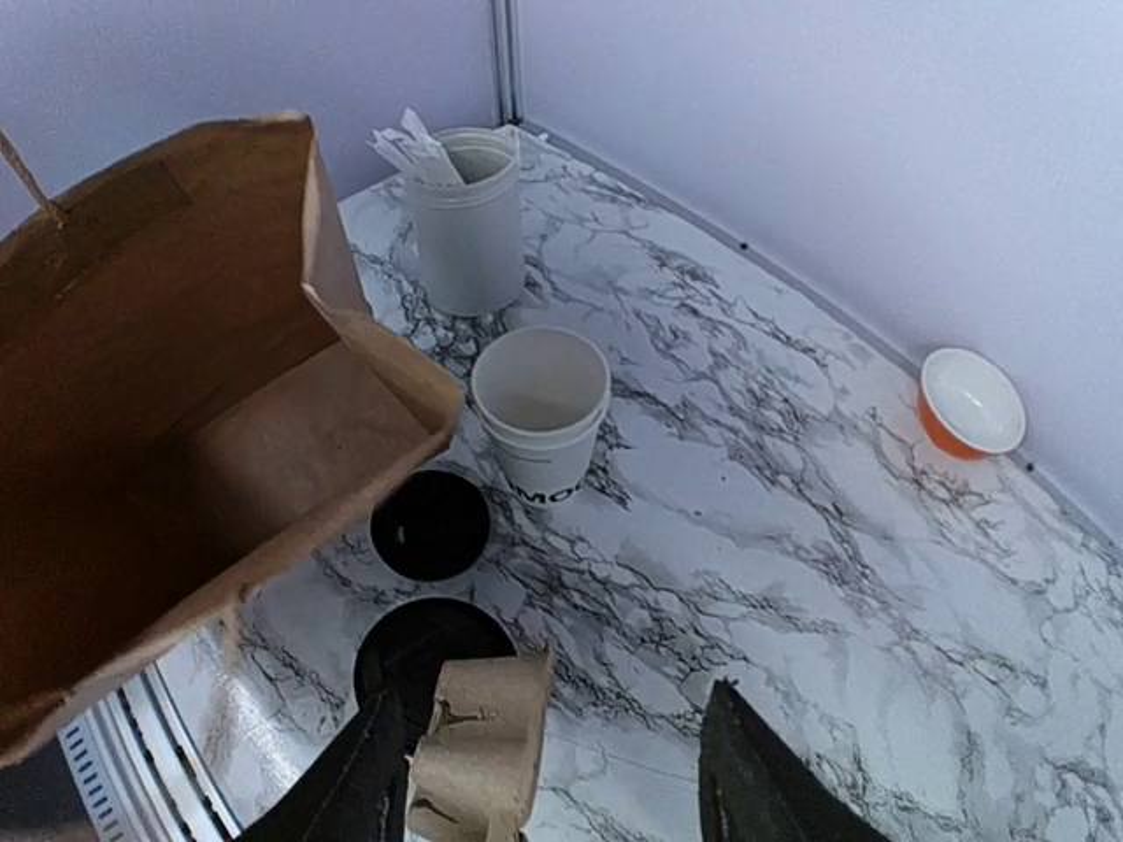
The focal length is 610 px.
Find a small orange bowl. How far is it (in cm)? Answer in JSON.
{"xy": [972, 411], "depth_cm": 48.4}
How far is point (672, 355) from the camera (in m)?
0.560
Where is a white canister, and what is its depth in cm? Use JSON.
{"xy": [469, 223], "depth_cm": 50.5}
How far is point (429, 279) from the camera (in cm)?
57.8
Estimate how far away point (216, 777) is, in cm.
34.0
